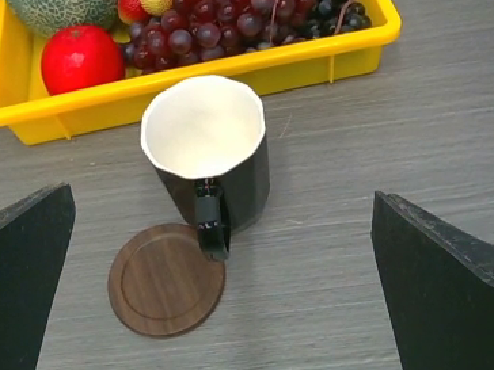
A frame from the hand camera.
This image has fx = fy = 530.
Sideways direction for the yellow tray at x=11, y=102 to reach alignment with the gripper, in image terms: right.
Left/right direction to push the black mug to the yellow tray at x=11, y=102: left.
